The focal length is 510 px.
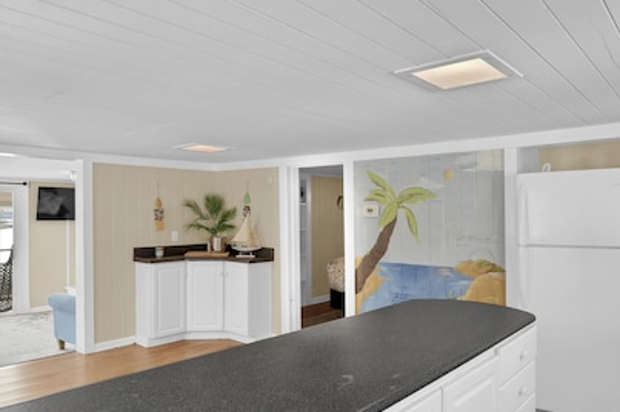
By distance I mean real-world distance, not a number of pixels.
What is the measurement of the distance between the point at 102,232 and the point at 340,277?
3110 mm

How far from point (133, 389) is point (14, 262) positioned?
7.41 m

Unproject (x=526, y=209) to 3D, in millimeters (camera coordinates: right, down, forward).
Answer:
(1532, 28, 3483)

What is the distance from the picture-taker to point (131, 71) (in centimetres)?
227

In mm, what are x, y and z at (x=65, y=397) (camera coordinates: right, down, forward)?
(-668, 527, 1440)

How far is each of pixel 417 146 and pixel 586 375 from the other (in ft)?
7.29

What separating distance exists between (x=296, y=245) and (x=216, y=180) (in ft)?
4.68

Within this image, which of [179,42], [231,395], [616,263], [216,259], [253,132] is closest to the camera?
[231,395]

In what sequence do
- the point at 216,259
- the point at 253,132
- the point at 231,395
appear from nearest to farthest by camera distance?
the point at 231,395 → the point at 253,132 → the point at 216,259

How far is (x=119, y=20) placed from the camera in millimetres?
1692

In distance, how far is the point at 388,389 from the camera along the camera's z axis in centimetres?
142

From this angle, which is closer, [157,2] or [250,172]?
[157,2]

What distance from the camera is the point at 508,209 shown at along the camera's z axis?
3.85 metres

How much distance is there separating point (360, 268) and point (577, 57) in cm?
319

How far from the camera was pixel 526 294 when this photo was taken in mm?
3520

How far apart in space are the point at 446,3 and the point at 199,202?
516 cm

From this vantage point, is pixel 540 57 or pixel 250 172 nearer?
pixel 540 57

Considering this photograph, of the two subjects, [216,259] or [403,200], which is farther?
[216,259]

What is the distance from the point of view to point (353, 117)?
3213 mm

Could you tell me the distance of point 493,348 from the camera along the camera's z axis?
1.99m

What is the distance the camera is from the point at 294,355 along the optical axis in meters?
1.80

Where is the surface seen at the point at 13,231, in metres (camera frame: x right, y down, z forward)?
(-4.45, 0.39, 7.96)

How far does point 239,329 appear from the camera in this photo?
564 centimetres
